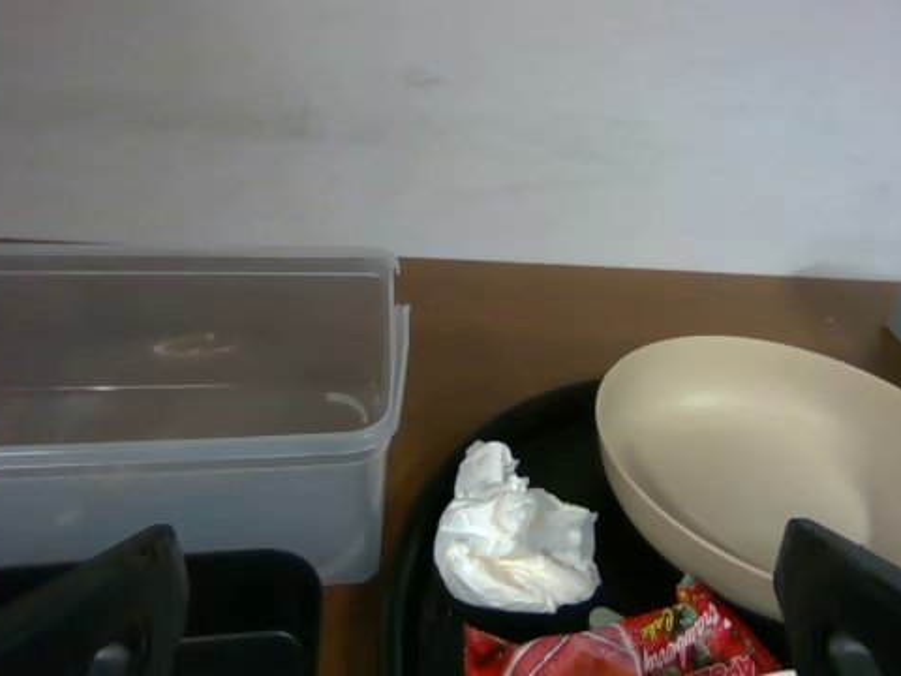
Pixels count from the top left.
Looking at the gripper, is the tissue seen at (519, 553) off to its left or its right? Hmm, right.
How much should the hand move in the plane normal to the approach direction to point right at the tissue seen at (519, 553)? Move 0.014 m right and 0.146 m down.
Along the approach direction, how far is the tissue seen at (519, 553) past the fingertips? Around 0.144 m to go.
